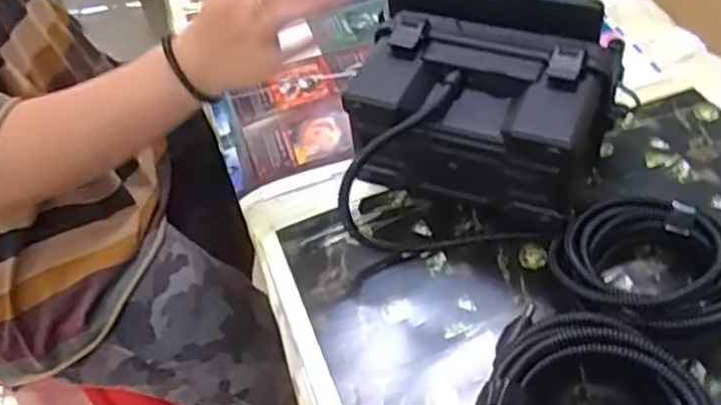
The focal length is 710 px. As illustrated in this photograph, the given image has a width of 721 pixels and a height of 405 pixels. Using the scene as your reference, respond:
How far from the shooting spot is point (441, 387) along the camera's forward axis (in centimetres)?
42.5

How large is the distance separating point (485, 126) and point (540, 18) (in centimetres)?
10.2

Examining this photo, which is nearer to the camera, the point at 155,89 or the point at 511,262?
the point at 511,262

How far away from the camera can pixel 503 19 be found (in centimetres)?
50.4

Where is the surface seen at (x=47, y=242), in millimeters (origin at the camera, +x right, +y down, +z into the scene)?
(-296, 37, 698)

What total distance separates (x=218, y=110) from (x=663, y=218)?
37.1cm

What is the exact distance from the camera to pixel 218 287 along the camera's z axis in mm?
752

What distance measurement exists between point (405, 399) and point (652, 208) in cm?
20.7

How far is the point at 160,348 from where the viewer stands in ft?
2.332

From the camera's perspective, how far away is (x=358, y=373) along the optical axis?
0.434 m

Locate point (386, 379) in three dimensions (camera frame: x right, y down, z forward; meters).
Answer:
(0.016, 0.107, 0.431)

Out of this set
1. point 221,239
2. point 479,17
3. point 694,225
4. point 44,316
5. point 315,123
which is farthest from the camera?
point 221,239

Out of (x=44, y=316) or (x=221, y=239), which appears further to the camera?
(x=221, y=239)

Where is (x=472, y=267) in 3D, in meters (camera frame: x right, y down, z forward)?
(0.078, 0.044, 0.485)

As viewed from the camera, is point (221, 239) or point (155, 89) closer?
point (155, 89)

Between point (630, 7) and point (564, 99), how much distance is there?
301mm

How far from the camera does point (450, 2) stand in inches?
20.36

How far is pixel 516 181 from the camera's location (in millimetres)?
457

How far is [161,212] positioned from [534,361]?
49.9 cm

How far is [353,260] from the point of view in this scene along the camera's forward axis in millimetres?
496

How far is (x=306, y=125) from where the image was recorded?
1.938ft

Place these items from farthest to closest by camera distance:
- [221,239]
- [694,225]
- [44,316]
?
1. [221,239]
2. [44,316]
3. [694,225]

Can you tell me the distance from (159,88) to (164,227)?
26.7 cm
